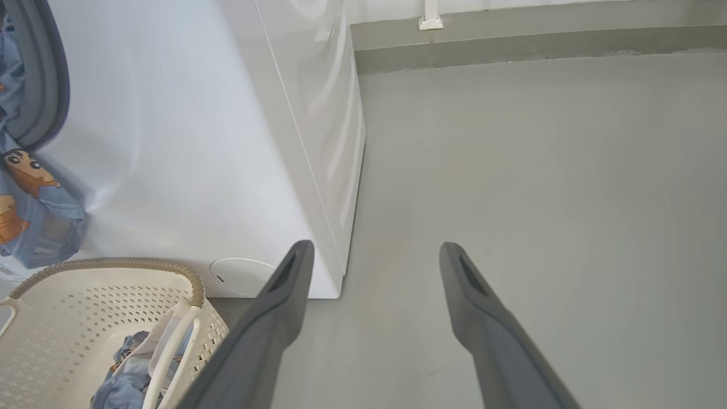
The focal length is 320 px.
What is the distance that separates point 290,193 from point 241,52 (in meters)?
0.12

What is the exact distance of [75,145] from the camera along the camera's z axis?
0.941 ft

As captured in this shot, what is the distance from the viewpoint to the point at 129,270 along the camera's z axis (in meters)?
0.40

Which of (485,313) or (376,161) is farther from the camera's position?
(376,161)

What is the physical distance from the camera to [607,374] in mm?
351

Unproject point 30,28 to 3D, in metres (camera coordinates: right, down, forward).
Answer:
(-0.231, -0.122, 0.203)

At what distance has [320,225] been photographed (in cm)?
35.8

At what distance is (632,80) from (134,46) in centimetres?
94.1

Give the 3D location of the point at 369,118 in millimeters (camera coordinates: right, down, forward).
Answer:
(16, -207, 756)

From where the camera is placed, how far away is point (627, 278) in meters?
0.42

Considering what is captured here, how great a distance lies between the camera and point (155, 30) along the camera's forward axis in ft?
0.60

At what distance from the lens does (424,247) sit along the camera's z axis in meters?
0.50

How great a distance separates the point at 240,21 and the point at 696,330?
1.883ft

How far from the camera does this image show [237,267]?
39.6cm

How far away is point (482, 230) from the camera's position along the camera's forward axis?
504mm

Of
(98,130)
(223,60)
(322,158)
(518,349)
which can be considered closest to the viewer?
(518,349)

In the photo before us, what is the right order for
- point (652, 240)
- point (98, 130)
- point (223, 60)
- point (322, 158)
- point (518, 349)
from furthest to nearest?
point (652, 240), point (322, 158), point (98, 130), point (223, 60), point (518, 349)

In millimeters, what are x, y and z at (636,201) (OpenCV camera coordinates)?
(438, -4, 491)

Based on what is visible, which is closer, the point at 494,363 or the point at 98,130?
the point at 494,363

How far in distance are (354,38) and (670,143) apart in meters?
0.76

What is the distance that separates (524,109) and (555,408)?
0.75 m

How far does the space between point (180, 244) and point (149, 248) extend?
0.05m

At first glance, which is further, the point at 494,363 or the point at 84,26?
the point at 84,26
